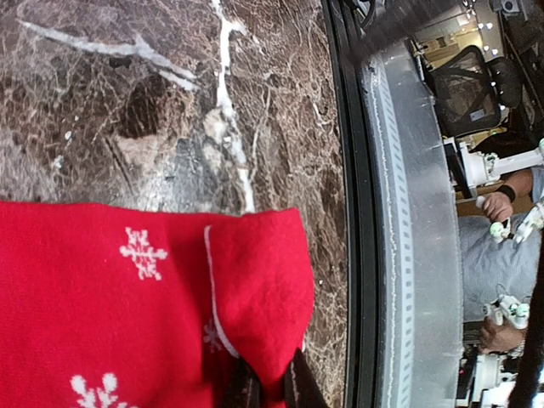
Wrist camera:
- Which one is deeper in the image, pixel (x=75, y=38) or pixel (x=278, y=21)?
- pixel (x=278, y=21)
- what is distance of pixel (x=306, y=140) to the camera
- about 15.5 cm
- closer one? pixel (x=155, y=362) / pixel (x=337, y=362)
- pixel (x=155, y=362)
- Is pixel (x=58, y=140) nearer the camera than pixel (x=364, y=355) is? (yes/no)
- yes
- Estimate the distance that separates pixel (x=278, y=21) and pixel (x=75, y=38).
- about 13.2 cm
